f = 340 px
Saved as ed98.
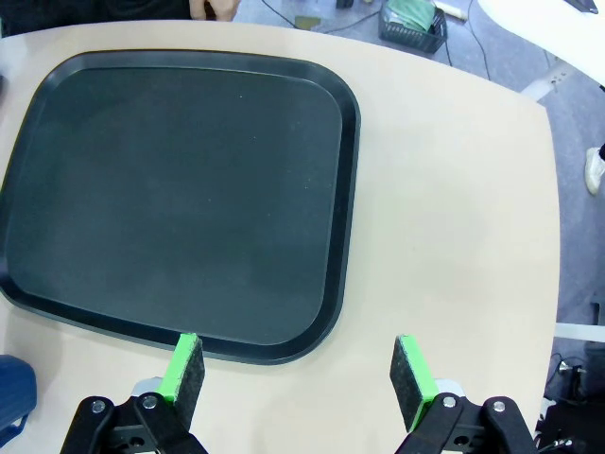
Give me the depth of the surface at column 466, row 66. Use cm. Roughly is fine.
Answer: 132
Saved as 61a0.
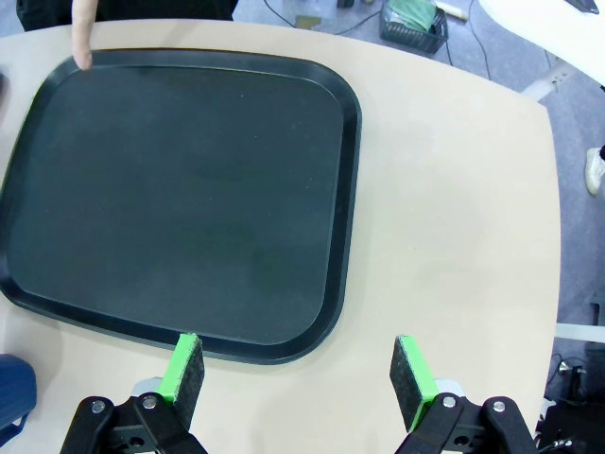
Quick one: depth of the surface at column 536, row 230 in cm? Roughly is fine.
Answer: 31
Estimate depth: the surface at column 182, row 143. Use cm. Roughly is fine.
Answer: 28
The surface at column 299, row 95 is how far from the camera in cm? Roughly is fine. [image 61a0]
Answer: 30
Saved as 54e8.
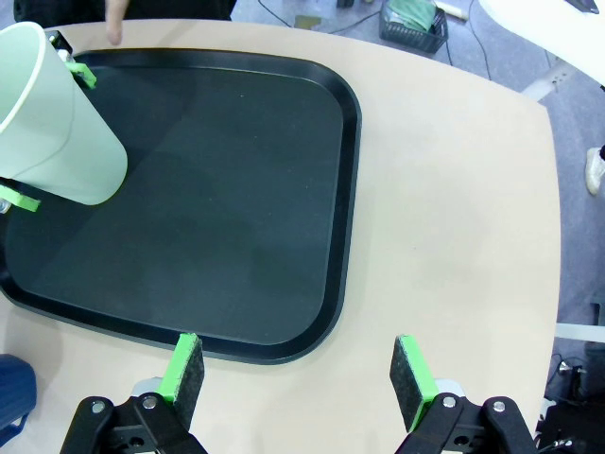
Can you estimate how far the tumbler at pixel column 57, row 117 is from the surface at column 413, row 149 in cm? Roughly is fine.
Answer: 29
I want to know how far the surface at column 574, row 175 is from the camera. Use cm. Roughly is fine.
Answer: 130
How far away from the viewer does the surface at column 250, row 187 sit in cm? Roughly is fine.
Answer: 28
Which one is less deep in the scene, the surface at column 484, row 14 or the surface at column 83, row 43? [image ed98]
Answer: surface at column 83, row 43
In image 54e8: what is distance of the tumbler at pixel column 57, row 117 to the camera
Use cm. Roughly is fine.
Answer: 15
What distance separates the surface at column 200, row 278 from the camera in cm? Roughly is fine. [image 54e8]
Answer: 26
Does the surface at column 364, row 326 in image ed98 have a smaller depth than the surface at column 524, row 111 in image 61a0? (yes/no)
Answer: yes
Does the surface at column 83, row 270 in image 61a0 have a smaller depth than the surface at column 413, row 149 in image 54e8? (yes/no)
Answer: yes
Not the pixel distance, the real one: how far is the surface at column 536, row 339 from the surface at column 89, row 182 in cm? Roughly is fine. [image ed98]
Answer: 47
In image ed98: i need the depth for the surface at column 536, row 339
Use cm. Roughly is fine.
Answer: 29
